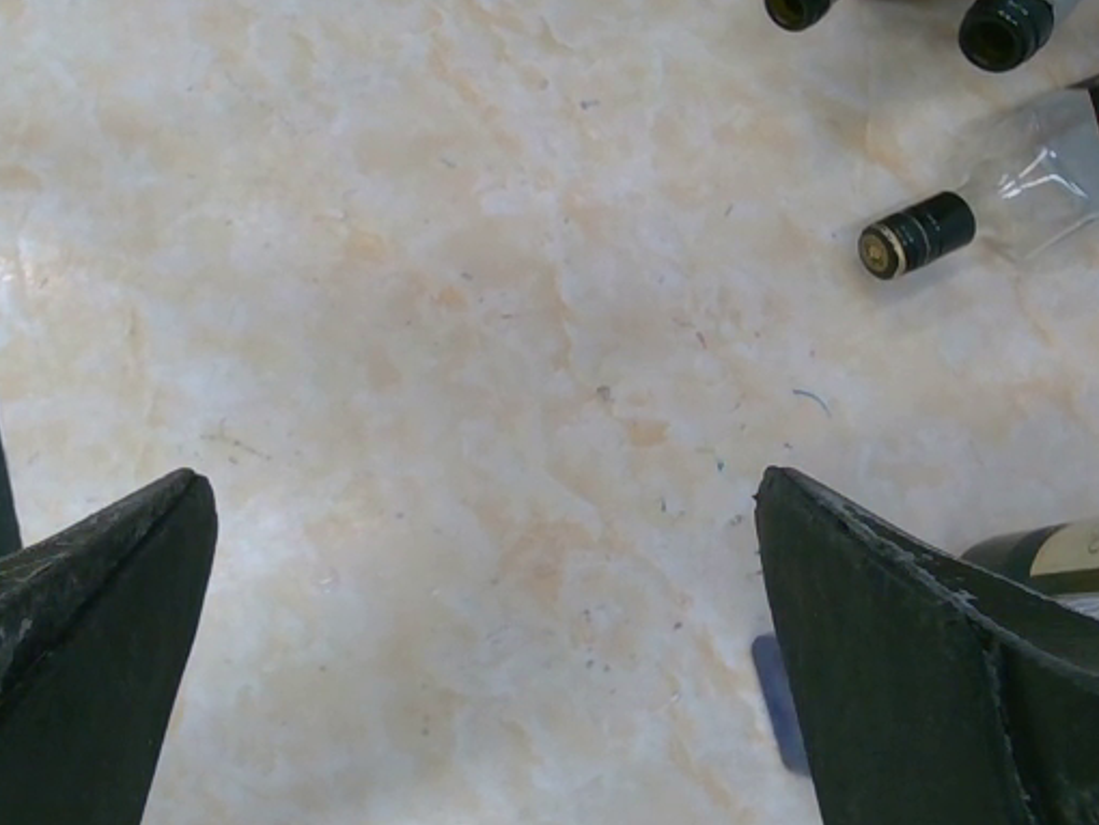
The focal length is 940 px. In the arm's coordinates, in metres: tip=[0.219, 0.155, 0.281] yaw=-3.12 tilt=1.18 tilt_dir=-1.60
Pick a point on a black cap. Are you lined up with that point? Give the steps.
Black cap: pixel (925, 231)
Spot straight below the gripper: (411, 597)
Gap right in the image ≈ 0.229 m
Gap up in the image ≈ 0.165 m
Image right, in the arm's axes = (cos(yaw), sin(yaw)) = (cos(-3.12), sin(-3.12)) = (-1.000, -0.022)
Image up, in the arm's axes = (-sin(yaw), cos(yaw)) = (0.022, -1.000)
Move = gap right × image right + gap up × image up = 0.229 × (-1.000, -0.022) + 0.165 × (0.022, -1.000) = (-0.225, -0.170) m
Target = tip + move = (0.219, 0.155) + (-0.225, -0.170) = (-0.006, -0.015) m
Distance to move = √((-0.225)² + (-0.170)²) = 0.282 m
Lined up (within 0.02 m)? 0.282 ≥ 0.02, so no
